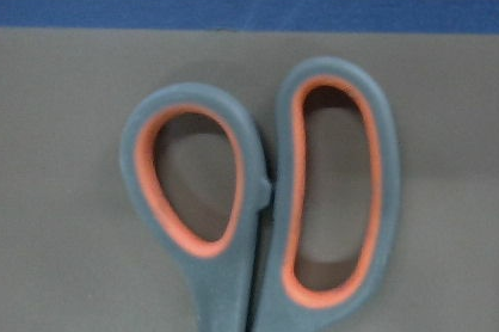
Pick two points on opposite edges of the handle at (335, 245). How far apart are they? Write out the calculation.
Physical size ≈ 3.4 cm
Edge pixels: (272, 238), (388, 252)
Size in pixels = √((388 - 272)² + (252 - 238)²) = 117 px
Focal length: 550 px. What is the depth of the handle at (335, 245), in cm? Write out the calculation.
Depth = focal length × physical size / size in pixels = 550 × 3.4 / 117 = 16.0 cm
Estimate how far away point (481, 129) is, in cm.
15.7
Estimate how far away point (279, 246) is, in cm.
16.0
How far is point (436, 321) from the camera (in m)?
0.165
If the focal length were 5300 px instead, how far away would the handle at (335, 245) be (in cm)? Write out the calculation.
Depth = focal length × physical size / size in pixels = 5300 × 3.4 / 117 = 154.0 cm
